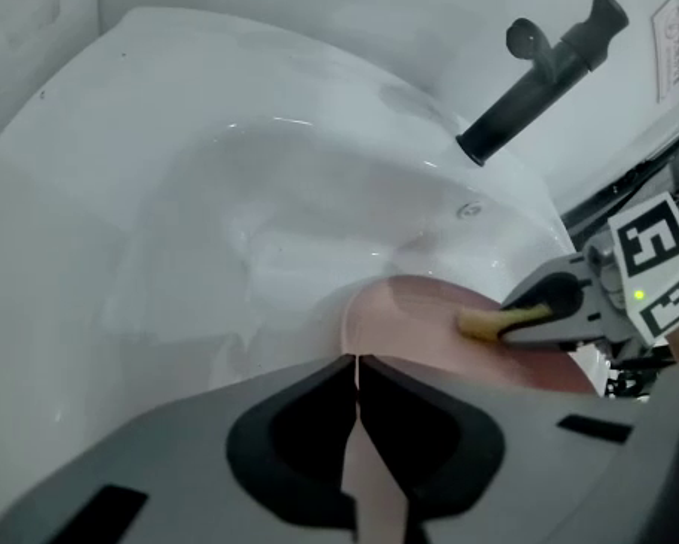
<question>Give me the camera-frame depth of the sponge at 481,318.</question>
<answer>0.213 m</answer>
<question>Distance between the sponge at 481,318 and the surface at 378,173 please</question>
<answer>0.182 m</answer>
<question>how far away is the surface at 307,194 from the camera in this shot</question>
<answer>0.160 m</answer>
